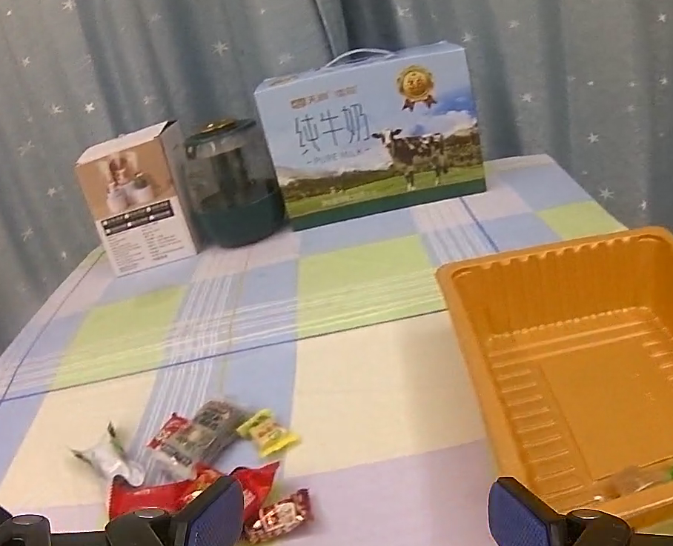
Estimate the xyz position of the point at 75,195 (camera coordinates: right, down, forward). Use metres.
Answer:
(-0.498, -0.160, 0.975)

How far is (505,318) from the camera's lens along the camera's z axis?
0.45 m

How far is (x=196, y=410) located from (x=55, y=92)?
72.0 centimetres

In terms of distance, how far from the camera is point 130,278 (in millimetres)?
765

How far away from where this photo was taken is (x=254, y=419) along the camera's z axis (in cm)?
42.3

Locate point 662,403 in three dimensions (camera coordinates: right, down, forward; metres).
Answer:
(0.235, 0.087, 0.342)

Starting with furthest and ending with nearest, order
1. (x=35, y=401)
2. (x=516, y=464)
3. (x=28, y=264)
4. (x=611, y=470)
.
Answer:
1. (x=28, y=264)
2. (x=35, y=401)
3. (x=611, y=470)
4. (x=516, y=464)

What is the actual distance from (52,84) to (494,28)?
76.0 cm

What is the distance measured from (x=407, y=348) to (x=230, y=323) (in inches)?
8.00

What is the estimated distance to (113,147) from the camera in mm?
731

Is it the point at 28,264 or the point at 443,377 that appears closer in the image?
the point at 443,377

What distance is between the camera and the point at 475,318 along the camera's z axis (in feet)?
1.47

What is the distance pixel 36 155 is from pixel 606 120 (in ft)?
3.41

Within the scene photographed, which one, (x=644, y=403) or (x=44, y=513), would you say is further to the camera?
(x=44, y=513)

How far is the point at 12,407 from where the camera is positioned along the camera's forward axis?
21.36 inches

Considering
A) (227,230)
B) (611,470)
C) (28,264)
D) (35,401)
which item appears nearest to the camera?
(611,470)

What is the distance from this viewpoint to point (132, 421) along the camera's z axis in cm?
47.5

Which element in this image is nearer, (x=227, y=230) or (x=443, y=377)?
(x=443, y=377)

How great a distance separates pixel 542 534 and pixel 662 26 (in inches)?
41.60

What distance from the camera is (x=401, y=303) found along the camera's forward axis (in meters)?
0.54

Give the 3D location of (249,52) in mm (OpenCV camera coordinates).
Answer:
(-148, -376, 879)

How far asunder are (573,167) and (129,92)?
0.79 m

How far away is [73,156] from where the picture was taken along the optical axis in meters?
0.94
